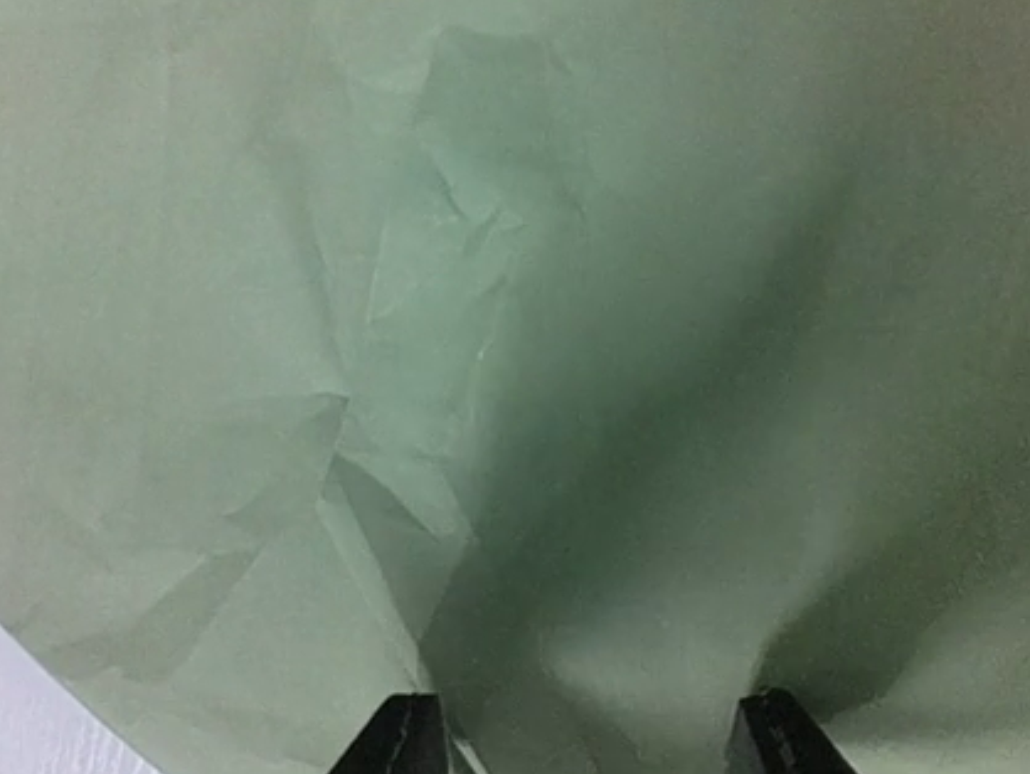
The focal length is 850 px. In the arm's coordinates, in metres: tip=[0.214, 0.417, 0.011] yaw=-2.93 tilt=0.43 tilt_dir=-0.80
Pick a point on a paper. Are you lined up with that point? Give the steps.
Paper: pixel (592, 228)
Where the gripper would land: (614, 699)
Gap right in the image ≈ -0.002 m
Gap up in the image ≈ 0.060 m
Image right, in the arm's axes = (cos(yaw), sin(yaw)) = (cos(-2.93), sin(-2.93)) = (-0.978, -0.210)
Image up, in the arm's axes = (-sin(yaw), cos(yaw)) = (0.210, -0.978)
Move = gap right × image right + gap up × image up = -0.002 × (-0.978, -0.210) + 0.060 × (0.210, -0.978) = (0.015, -0.058) m
New position = tip + move = (0.214, 0.417) + (0.015, -0.058) = (0.229, 0.359) m
Distance to move = √(0.015² + (-0.058)²) = 0.060 m
Lined up (within 0.02 m)? 0.060 ≥ 0.02, so no
